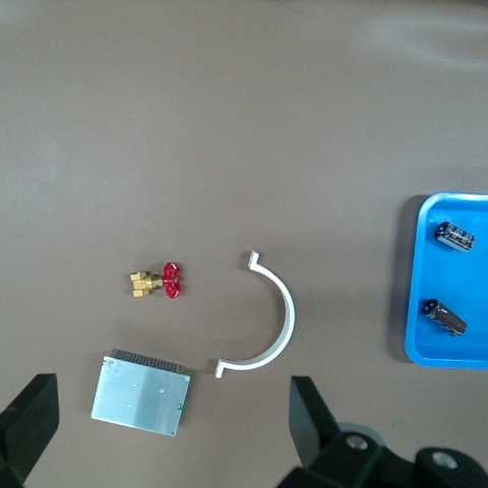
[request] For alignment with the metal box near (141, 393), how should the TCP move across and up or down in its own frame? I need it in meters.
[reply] 0.07m left and 0.19m down
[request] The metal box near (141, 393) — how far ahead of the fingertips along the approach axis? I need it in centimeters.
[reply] approx. 40cm
